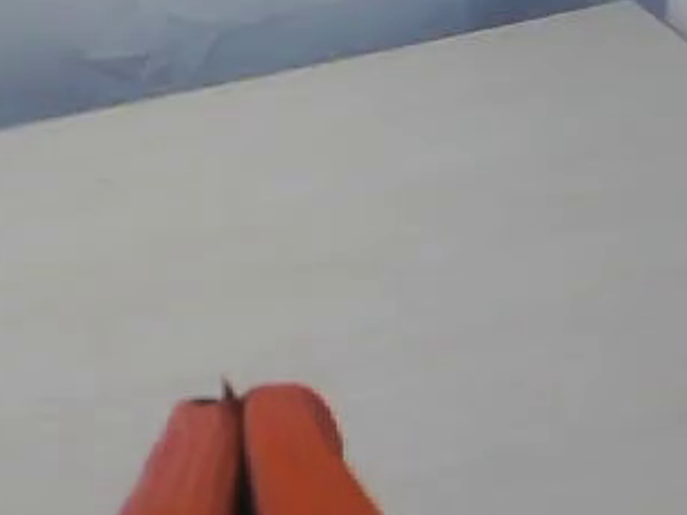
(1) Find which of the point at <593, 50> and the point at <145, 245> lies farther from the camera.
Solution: My answer is the point at <593, 50>.
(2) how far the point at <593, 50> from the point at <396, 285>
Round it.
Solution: It comes to 26 cm.
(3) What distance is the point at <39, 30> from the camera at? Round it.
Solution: It's about 71 cm away.
